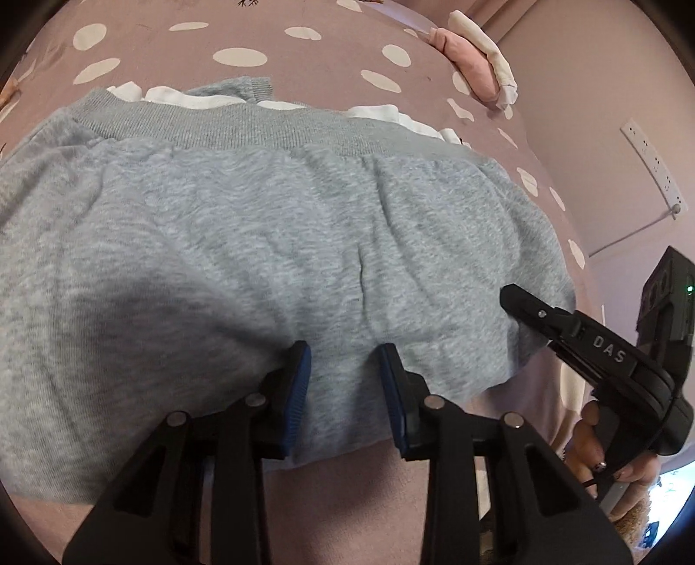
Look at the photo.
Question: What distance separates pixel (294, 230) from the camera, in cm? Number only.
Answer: 11.5

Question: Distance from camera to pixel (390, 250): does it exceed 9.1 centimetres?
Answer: Yes.

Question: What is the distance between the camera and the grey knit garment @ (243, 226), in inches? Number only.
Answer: 4.2

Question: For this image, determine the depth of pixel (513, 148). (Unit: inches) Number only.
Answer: 18.0

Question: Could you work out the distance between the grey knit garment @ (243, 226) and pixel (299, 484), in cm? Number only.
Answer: 11.4

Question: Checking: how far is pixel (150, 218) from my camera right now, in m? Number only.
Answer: 0.085

